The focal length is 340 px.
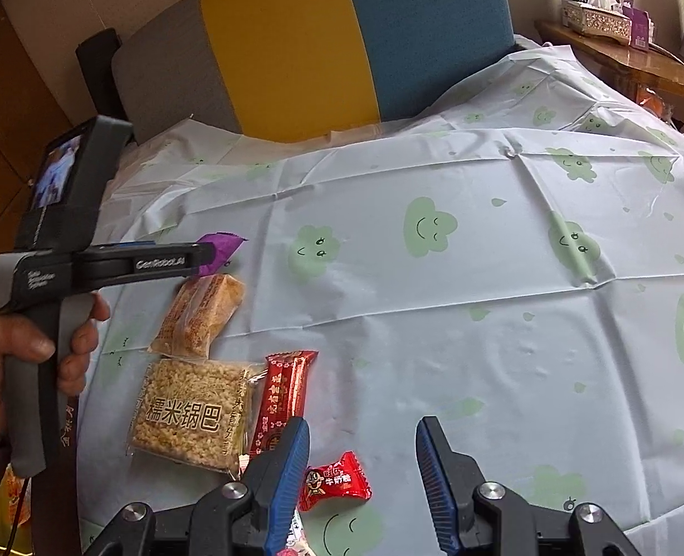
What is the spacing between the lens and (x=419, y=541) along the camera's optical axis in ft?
0.448

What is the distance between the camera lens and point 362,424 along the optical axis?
18.9cm

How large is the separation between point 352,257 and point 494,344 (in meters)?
0.131

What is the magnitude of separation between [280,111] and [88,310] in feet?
2.689

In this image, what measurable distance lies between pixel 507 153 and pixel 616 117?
0.863ft

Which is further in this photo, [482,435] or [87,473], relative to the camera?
[87,473]

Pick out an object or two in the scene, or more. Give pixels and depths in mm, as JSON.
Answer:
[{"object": "red candy", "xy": [335, 479], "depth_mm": 159}]

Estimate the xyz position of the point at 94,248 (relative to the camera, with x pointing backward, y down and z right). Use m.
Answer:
(-0.156, -0.023, -0.139)

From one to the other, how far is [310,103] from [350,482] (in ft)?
2.867

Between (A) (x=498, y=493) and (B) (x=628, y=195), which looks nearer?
(A) (x=498, y=493)

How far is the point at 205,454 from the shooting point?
18.0cm

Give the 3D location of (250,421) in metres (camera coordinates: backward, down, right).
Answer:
(-0.198, 0.089, -0.059)

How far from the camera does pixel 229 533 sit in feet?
0.178

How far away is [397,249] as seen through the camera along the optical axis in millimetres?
271

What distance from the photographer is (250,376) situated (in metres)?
0.210

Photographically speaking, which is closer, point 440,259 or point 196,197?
point 440,259

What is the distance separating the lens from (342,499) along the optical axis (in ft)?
0.534

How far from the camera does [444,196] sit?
0.297 metres
